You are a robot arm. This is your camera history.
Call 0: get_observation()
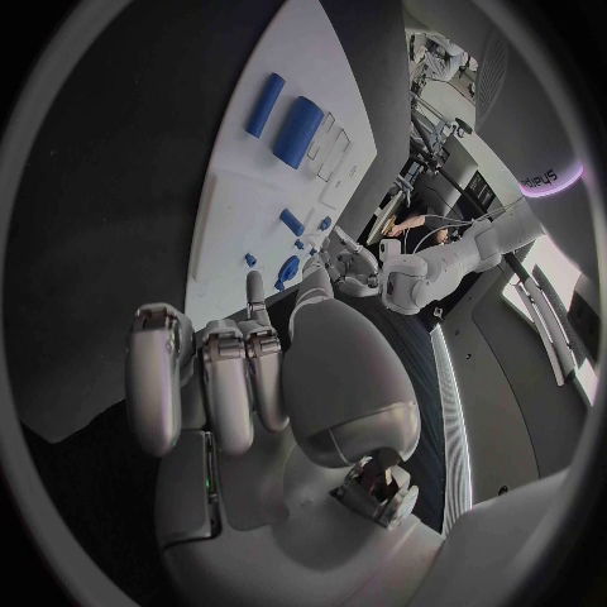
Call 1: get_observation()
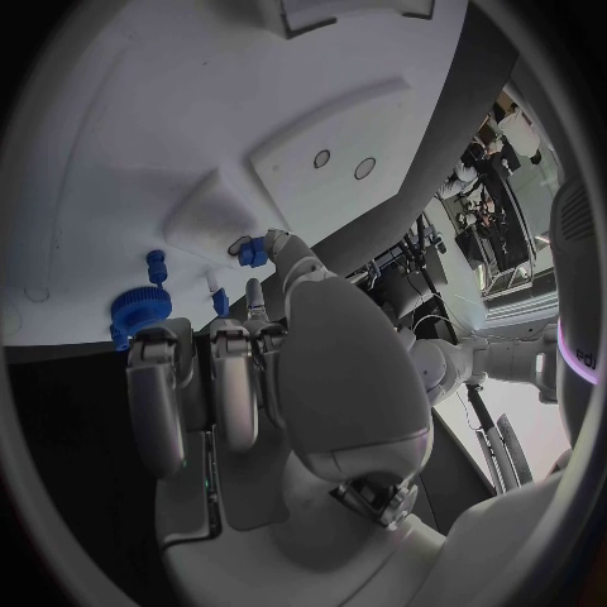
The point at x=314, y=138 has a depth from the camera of 0.08 m.
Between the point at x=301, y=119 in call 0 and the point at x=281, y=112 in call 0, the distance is 0.02 m.
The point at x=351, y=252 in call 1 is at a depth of 0.38 m.
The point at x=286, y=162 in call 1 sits 0.09 m from the camera.
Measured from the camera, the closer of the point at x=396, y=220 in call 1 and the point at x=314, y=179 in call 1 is the point at x=314, y=179 in call 1.
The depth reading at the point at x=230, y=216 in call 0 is 0.17 m.
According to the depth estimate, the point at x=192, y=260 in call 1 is 0.12 m from the camera.
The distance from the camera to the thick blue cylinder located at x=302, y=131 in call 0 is 0.14 m.
